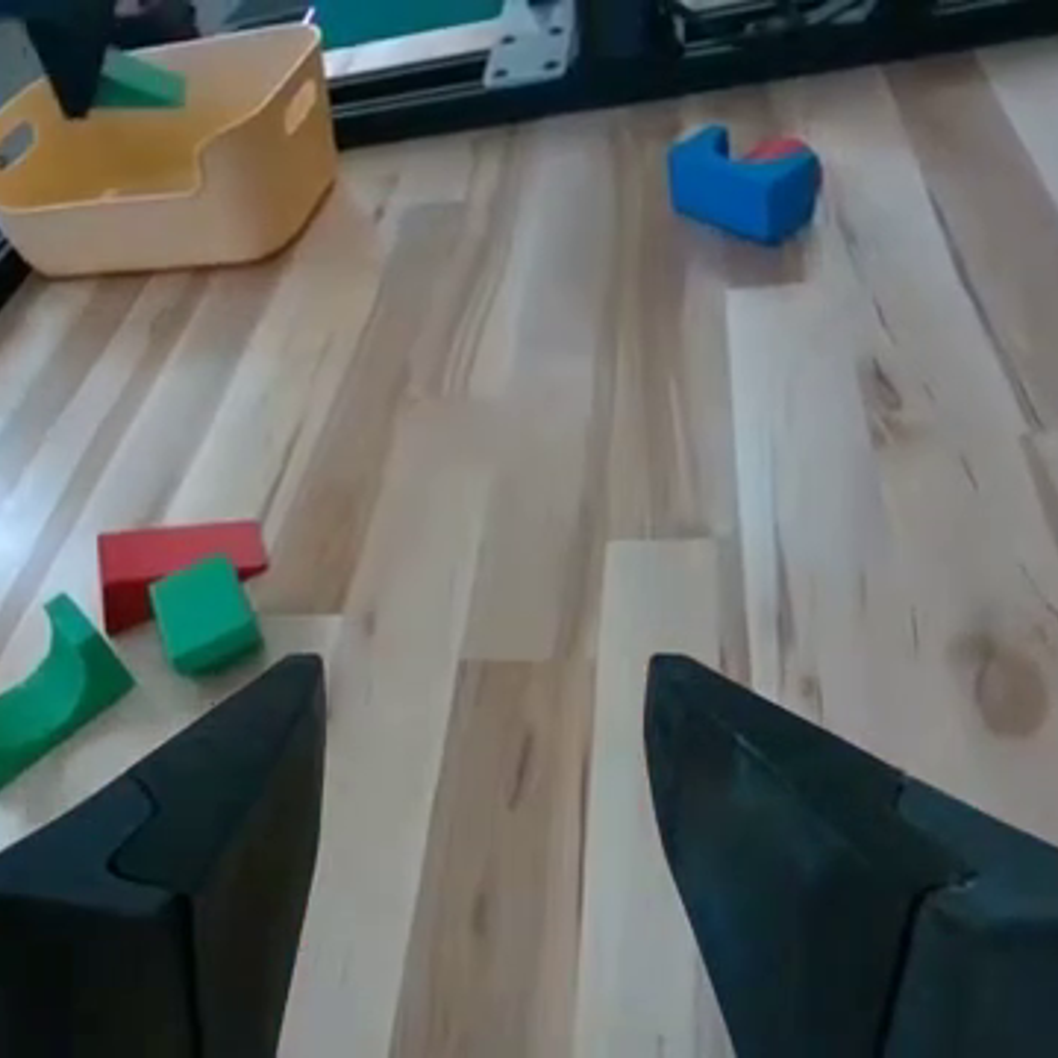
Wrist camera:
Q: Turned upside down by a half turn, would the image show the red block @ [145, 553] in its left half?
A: no
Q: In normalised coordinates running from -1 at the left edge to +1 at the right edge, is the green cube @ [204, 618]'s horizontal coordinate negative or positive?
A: negative
